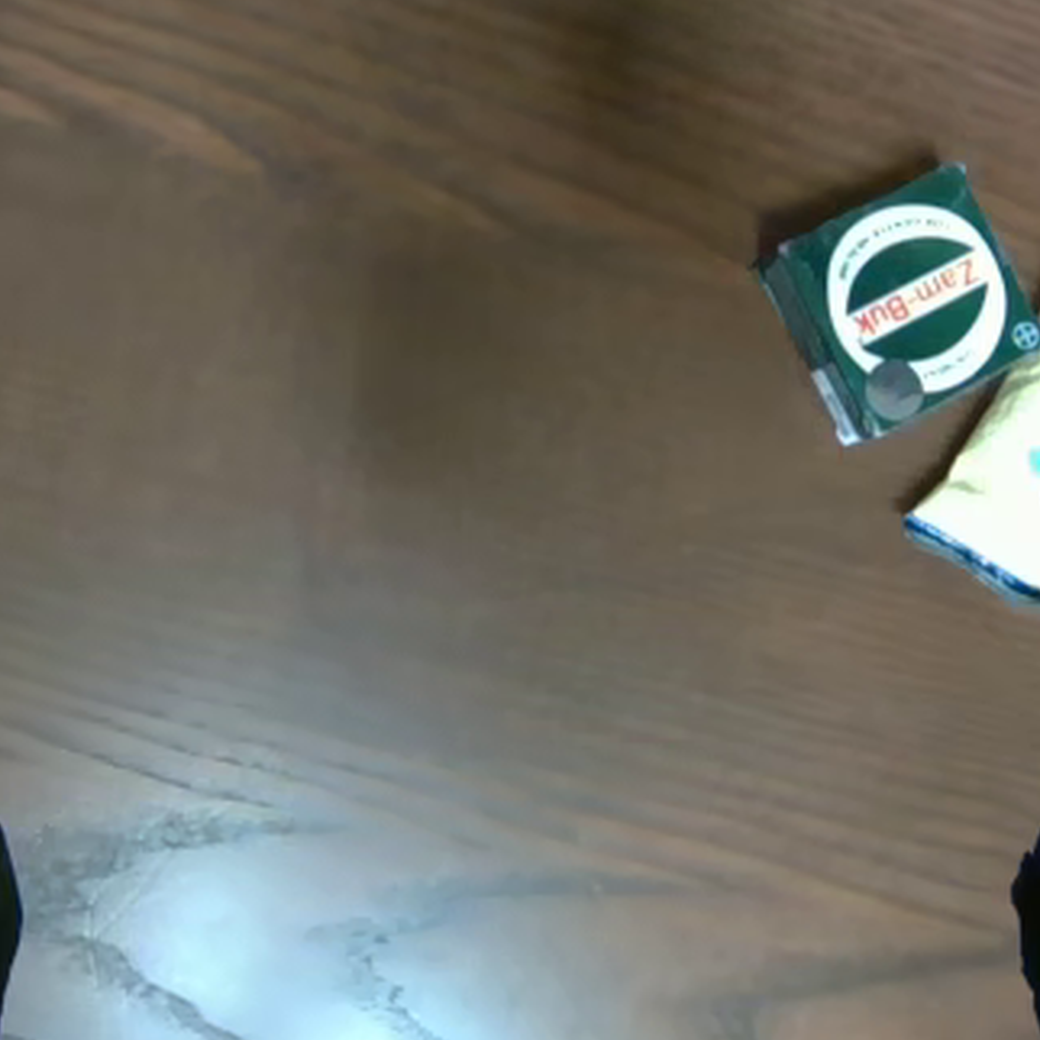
In reality, the green packet is 68mm wide.
Measured from the camera, the green packet is 306mm away.
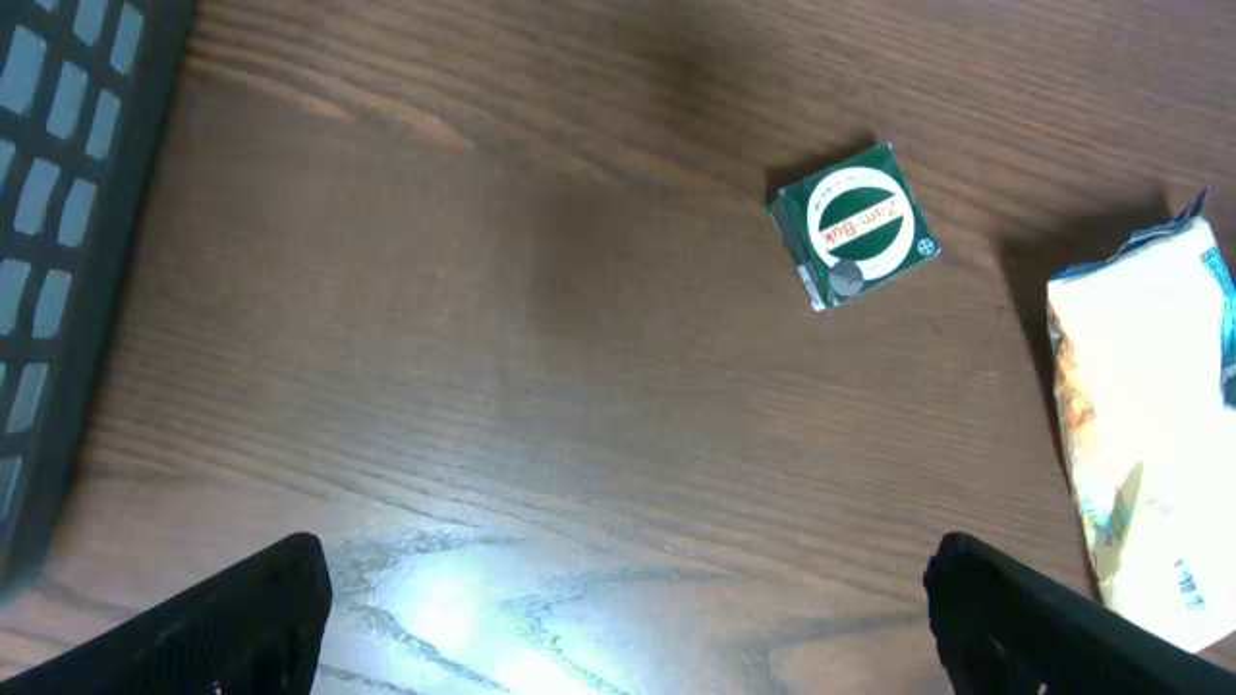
Measured from the camera, the green packet is 306mm away.
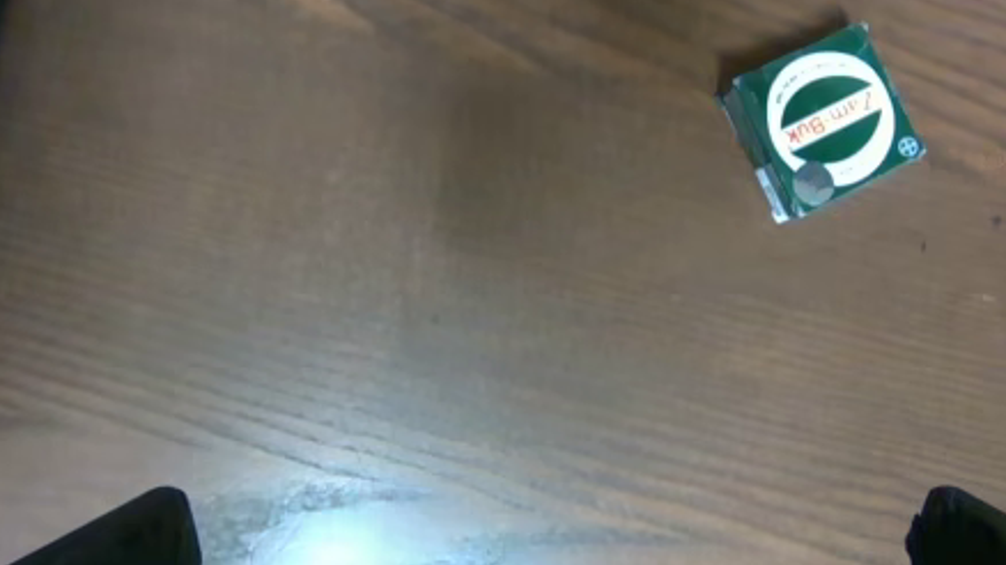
Measured from the camera, the green packet is 306mm away.
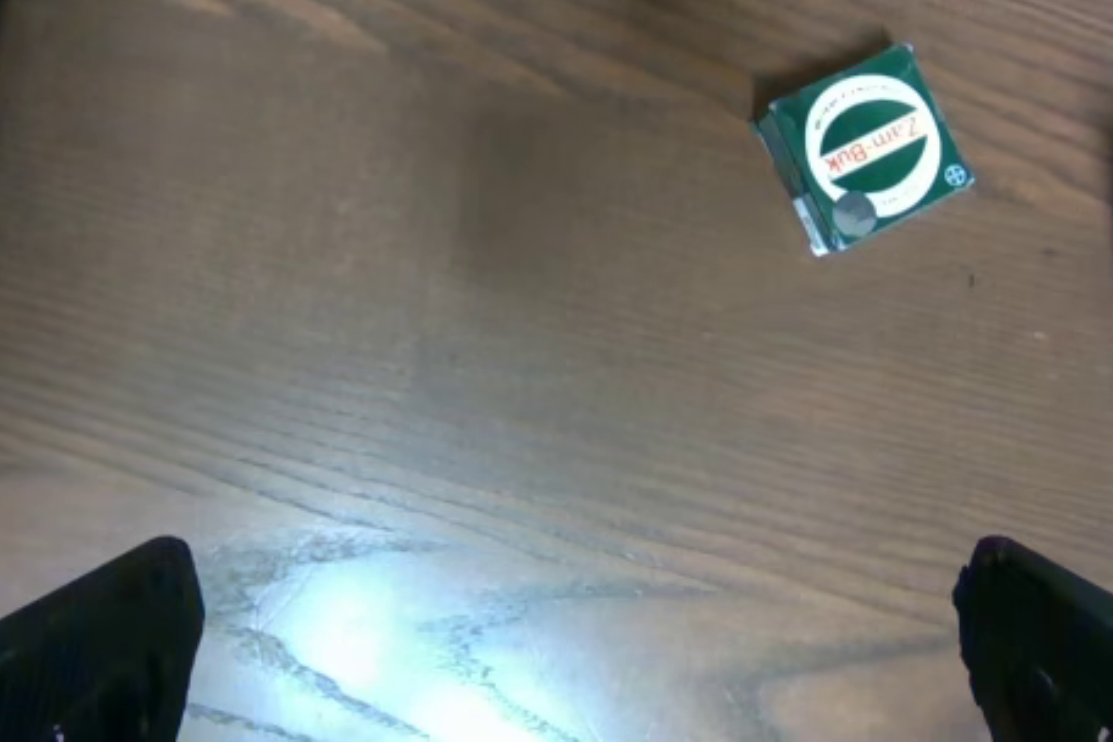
Measured from the camera, the green packet is 306mm away.
